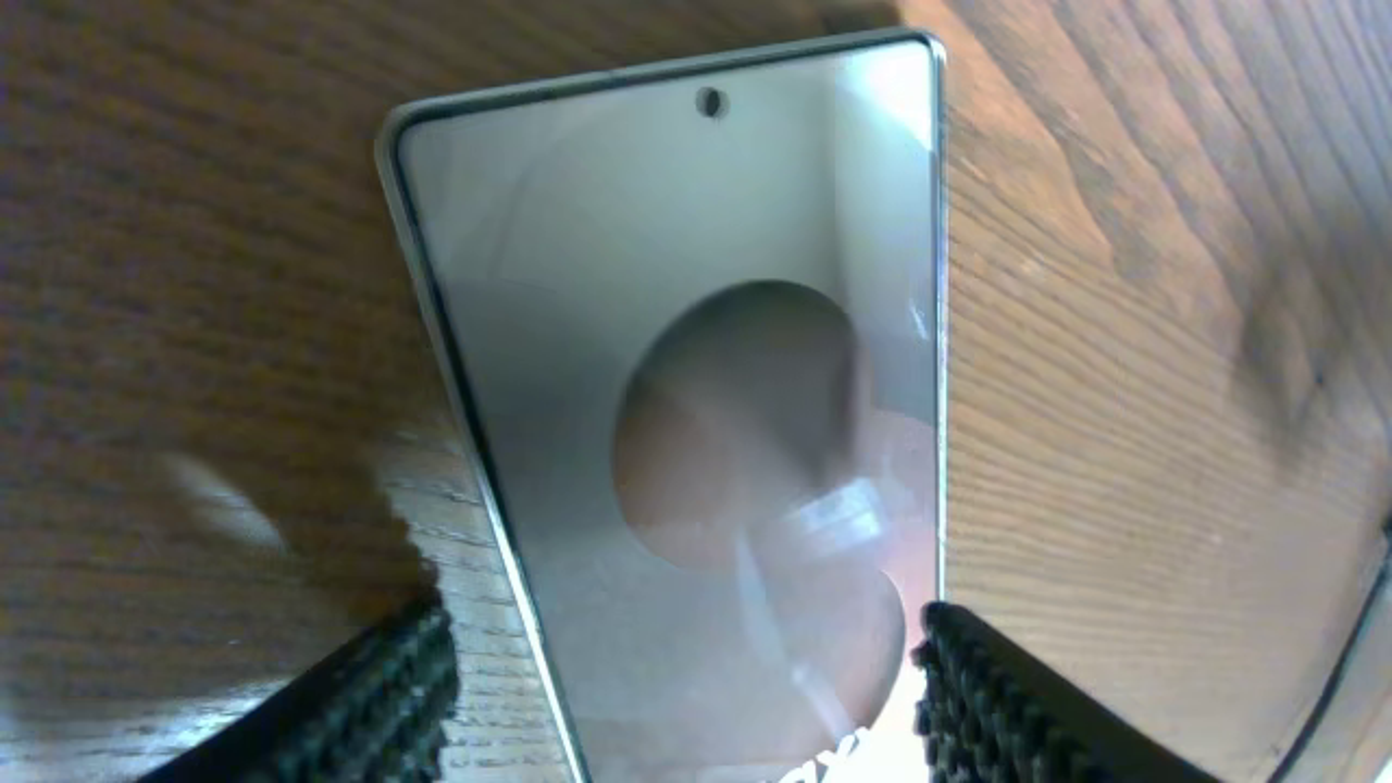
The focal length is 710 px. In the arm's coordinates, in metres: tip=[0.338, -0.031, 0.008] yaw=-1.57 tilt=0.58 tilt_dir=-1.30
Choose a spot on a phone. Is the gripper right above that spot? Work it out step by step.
Phone: pixel (668, 218)
Spot straight below the gripper: (650, 596)
Offset right in the image ≈ 0.003 m
Offset up in the image ≈ 0.055 m
Image right, in the arm's axes = (cos(yaw), sin(yaw)) = (cos(-1.57), sin(-1.57)) = (0.001, -1.000)
Image up, in the arm's axes = (-sin(yaw), cos(yaw)) = (1.000, 0.001)
Move = offset right * image right + offset up * image up = 0.003 * (0.001, -1.000) + 0.055 * (1.000, 0.001) = (0.055, -0.003) m
New position = tip + move = (0.338, -0.031) + (0.055, -0.003) = (0.393, -0.034) m
Length of the move = sqrt(0.055^2 + (-0.003)^2) = 0.055 m
Lined up (within 0.02 m)? 0.055 >= 0.02, so no
